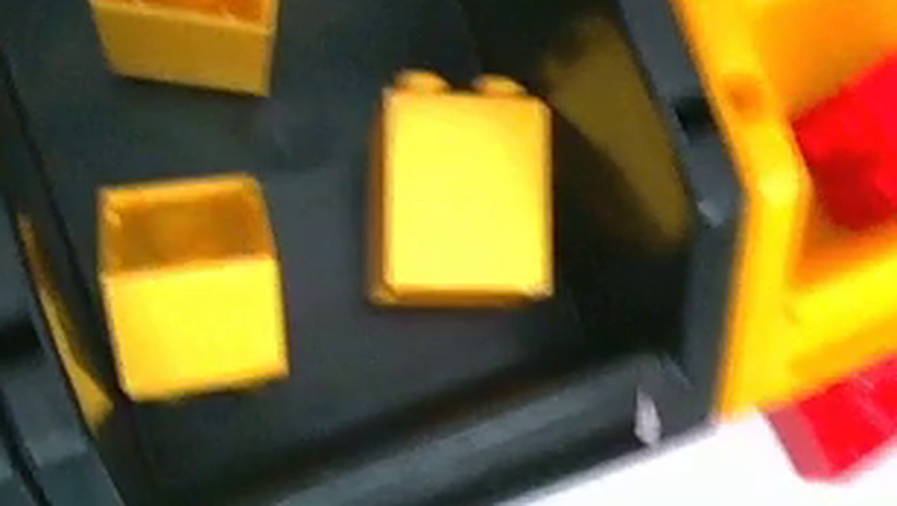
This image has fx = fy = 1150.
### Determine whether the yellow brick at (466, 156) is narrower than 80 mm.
yep

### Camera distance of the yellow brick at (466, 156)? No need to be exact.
226 mm

